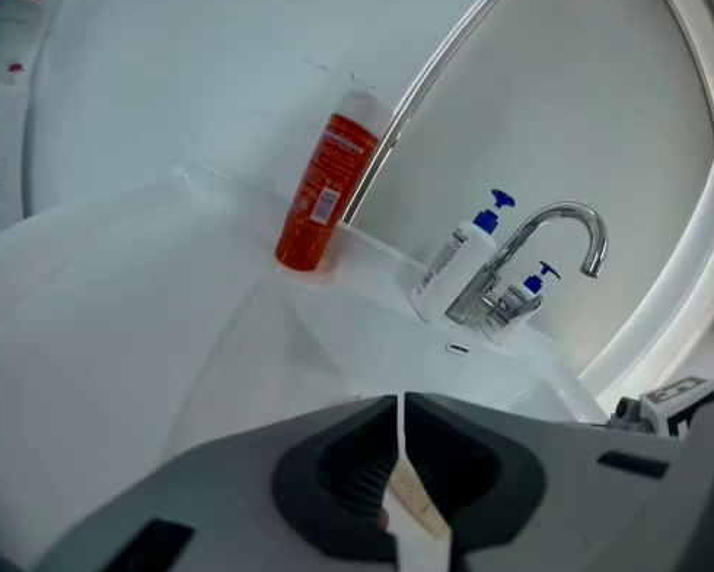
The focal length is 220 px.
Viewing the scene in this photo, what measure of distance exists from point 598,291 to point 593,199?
0.43 metres

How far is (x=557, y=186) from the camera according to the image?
0.41 m

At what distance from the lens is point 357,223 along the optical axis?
1.633ft

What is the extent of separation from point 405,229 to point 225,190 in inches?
14.56

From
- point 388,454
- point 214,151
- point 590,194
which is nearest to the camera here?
point 388,454

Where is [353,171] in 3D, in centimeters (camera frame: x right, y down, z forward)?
(-0.7, -11.9, 21.7)

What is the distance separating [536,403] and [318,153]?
636 millimetres

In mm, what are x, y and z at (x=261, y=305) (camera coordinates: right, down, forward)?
(-100, 20, 228)

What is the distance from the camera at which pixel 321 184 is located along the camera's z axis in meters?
0.22

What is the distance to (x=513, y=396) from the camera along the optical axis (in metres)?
0.40

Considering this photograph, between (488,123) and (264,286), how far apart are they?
0.55 meters

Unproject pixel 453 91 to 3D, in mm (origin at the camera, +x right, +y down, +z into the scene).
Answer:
(186, -419, 346)

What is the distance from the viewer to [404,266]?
0.36 metres

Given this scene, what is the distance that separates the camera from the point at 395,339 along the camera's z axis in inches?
11.81

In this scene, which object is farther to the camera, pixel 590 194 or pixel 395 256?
pixel 590 194

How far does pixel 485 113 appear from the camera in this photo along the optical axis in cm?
35.9

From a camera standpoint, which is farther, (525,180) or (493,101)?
(525,180)

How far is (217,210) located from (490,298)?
43.4 centimetres

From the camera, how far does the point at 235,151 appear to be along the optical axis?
11.47 inches

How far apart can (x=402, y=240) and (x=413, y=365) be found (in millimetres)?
302

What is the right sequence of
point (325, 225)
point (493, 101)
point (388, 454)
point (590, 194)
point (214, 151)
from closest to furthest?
point (388, 454), point (325, 225), point (214, 151), point (493, 101), point (590, 194)

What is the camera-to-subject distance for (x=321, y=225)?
0.25 meters

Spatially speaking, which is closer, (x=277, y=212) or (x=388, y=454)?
(x=388, y=454)
